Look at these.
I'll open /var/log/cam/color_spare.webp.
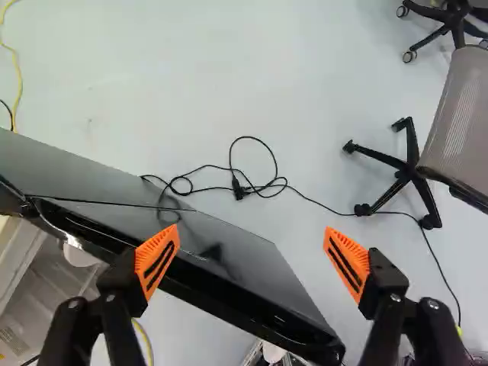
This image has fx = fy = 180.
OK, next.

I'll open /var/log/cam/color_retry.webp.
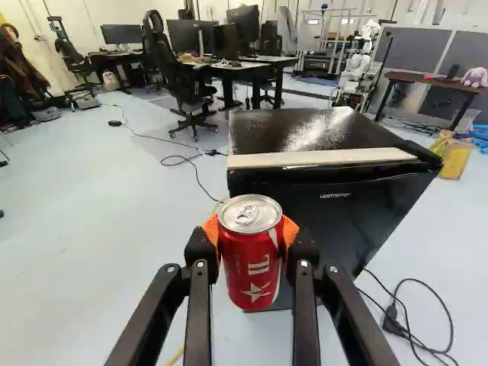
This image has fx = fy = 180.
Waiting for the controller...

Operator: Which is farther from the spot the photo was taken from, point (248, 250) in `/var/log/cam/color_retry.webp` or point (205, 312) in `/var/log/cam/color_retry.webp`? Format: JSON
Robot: {"value": "point (248, 250) in `/var/log/cam/color_retry.webp`"}
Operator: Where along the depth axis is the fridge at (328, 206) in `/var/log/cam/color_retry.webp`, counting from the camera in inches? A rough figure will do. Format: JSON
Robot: {"value_in": 17}
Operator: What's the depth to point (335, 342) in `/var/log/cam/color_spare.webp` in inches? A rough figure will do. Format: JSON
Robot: {"value_in": 9}
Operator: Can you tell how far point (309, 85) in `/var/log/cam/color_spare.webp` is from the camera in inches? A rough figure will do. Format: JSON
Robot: {"value_in": 46}
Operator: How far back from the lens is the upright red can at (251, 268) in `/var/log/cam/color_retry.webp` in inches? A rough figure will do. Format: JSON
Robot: {"value_in": 6}
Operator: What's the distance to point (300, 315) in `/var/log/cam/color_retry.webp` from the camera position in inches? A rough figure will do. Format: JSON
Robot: {"value_in": 4}
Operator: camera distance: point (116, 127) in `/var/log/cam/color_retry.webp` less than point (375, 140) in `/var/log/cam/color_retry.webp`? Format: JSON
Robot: {"value": false}
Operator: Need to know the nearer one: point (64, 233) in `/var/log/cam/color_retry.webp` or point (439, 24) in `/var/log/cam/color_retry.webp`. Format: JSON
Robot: {"value": "point (64, 233) in `/var/log/cam/color_retry.webp`"}
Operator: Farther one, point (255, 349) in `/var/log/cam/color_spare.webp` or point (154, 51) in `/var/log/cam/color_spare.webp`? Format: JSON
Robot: {"value": "point (154, 51) in `/var/log/cam/color_spare.webp`"}
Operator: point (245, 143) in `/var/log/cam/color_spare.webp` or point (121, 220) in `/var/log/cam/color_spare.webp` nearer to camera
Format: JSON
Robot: {"value": "point (121, 220) in `/var/log/cam/color_spare.webp`"}
